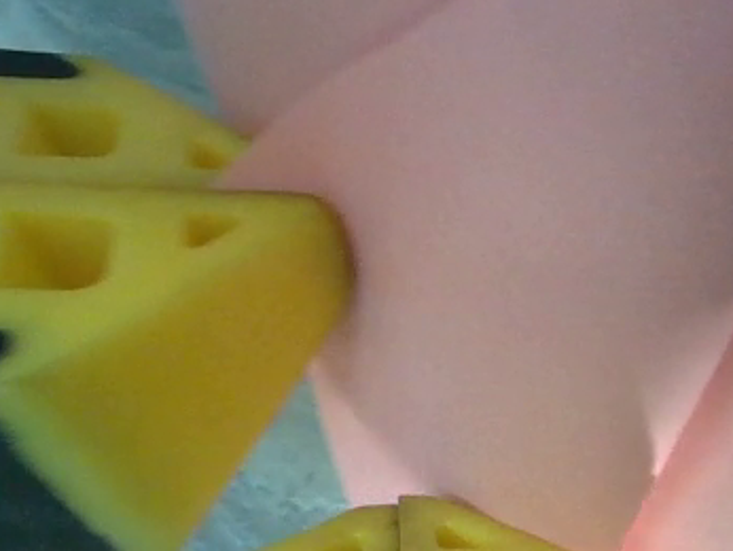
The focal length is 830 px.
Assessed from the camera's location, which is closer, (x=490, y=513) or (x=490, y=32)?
(x=490, y=32)

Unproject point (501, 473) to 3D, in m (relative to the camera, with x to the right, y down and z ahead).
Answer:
(0.014, 0.021, 0.089)

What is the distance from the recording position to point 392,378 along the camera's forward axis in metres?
0.100

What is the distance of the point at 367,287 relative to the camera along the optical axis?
0.318ft

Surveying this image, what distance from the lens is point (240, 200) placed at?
0.283 feet

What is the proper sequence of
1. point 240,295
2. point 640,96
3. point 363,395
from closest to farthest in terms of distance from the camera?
point 640,96
point 240,295
point 363,395

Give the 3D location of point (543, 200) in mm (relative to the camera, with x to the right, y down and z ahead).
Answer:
(16, -7, 72)

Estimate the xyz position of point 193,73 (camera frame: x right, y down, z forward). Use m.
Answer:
(-0.024, -0.028, 0.113)

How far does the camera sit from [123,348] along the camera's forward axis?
7.2cm

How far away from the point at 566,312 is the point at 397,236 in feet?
0.074

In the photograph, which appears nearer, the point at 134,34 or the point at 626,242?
the point at 626,242

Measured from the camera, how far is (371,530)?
0.275 feet

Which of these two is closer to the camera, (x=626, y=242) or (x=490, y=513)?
(x=626, y=242)

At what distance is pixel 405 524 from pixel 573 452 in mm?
18

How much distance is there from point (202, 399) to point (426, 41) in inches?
1.61

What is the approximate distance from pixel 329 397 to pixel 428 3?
5.7 cm

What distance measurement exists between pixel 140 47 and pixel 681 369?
9.2cm

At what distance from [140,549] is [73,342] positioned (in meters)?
0.028

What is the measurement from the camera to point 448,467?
97mm

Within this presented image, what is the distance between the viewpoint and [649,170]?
63mm

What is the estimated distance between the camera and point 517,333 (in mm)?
80

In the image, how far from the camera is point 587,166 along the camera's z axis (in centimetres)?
6.7

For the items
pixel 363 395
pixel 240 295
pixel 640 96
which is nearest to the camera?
pixel 640 96
